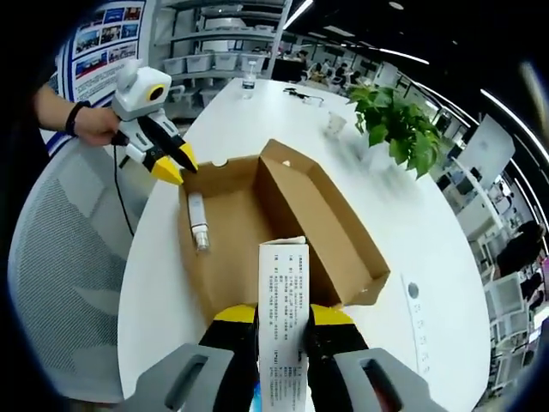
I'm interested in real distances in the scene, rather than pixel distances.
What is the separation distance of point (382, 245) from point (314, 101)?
919 mm

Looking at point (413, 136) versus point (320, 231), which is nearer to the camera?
point (320, 231)

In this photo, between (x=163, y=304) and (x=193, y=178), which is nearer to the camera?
(x=163, y=304)

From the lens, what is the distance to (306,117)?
72.9 cm

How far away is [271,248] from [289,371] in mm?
72

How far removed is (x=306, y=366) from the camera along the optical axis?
76 mm

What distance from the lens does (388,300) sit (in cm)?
29.7

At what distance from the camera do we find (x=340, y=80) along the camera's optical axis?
168.11 inches

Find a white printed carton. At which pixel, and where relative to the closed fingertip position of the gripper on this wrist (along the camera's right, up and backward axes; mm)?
(283, 275), offset (-11, 26, 33)

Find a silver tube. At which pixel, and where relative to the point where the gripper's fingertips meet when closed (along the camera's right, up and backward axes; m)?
[198,221], offset (-0.154, 0.055, -0.156)

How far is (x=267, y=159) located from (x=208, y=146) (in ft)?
0.783

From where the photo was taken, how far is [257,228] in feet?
1.093

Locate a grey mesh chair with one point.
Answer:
(69, 258)

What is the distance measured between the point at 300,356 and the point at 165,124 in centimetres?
31.9

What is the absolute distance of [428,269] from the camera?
36.9 cm

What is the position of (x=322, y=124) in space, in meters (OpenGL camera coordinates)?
(0.175, 0.433, -0.721)

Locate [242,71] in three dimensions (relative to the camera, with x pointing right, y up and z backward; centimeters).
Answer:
(-47.2, 173.0, -154.6)

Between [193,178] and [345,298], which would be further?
[193,178]

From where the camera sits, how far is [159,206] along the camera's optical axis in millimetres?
314

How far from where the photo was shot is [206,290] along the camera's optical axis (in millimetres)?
245
